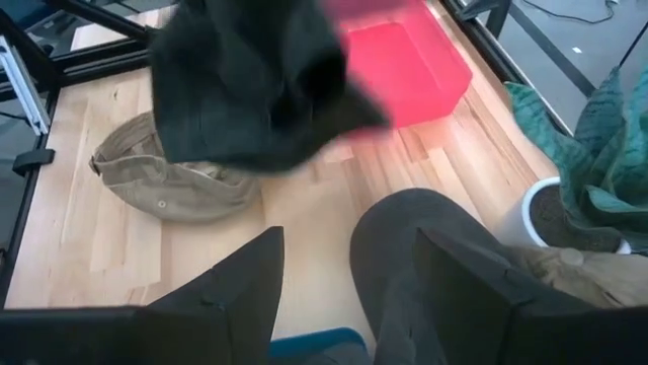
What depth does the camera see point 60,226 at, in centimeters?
45.1 centimeters.
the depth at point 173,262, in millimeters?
408 millimeters.
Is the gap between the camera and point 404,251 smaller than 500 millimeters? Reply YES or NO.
YES.
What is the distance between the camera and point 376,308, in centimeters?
33.0 centimeters.
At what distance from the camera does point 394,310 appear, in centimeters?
29.3 centimeters.
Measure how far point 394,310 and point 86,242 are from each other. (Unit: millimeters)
405 millimeters.
